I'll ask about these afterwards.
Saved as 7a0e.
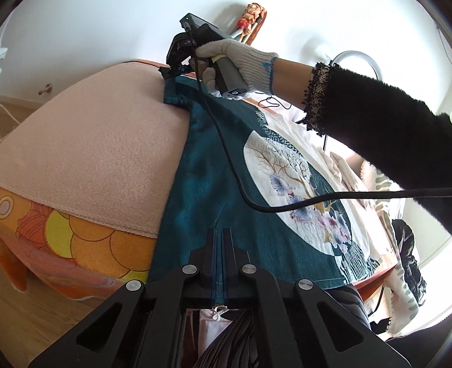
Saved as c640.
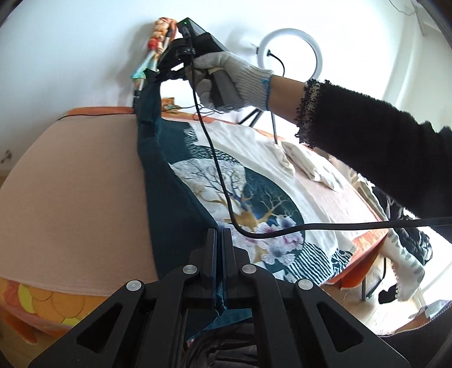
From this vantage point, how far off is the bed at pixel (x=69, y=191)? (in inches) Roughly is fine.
8 inches.
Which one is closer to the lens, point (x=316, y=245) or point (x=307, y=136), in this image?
Point (x=307, y=136).
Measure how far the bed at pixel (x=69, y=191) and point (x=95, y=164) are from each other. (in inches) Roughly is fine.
3 inches.
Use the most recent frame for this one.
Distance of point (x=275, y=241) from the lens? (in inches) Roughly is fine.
11 inches.
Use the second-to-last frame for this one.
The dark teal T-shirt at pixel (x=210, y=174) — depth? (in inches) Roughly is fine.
8 inches.
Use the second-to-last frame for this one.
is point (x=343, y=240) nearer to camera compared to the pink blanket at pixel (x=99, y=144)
No.
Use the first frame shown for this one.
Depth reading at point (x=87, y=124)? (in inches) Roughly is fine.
6 inches.
